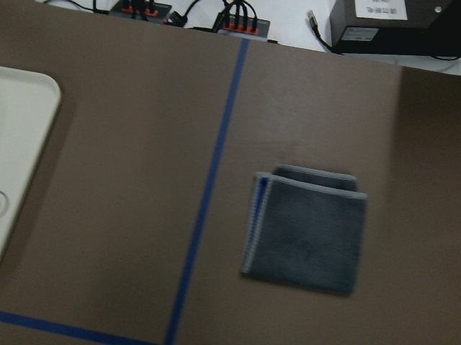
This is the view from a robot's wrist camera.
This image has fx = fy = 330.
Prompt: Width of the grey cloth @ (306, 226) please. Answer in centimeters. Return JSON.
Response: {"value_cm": 12.6}

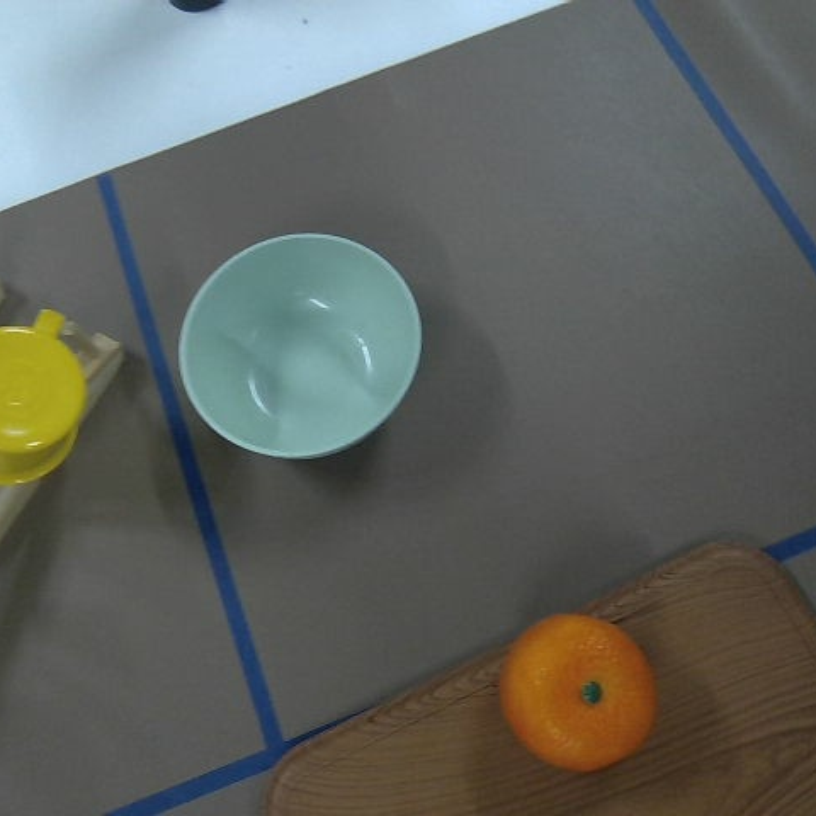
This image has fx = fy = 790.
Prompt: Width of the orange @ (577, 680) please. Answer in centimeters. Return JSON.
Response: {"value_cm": 6.9}

